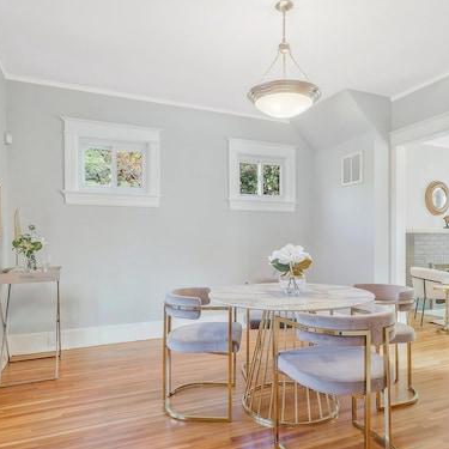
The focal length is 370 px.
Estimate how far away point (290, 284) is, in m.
2.451
